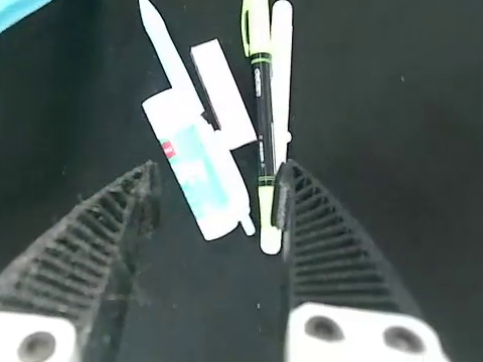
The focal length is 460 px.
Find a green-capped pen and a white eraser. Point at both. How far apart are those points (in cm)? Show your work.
Green-capped pen: pixel (262, 103), depth ≈ 26.5 cm
White eraser: pixel (221, 93), depth ≈ 26.7 cm
Difference across the image ≈ 2.4 cm
Depth difference = 26.7 − 26.5 = 0.2 cm
Straight-line distance = √(difference across the image² + depth difference²) = √(2.4² + 0.2²) = 2.4 cm
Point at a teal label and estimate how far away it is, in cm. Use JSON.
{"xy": [193, 167], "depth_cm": 25.9}
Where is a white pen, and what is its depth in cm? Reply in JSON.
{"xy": [161, 47], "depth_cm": 27.0}
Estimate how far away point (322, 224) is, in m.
0.103
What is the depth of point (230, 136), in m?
0.266
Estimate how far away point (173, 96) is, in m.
0.265
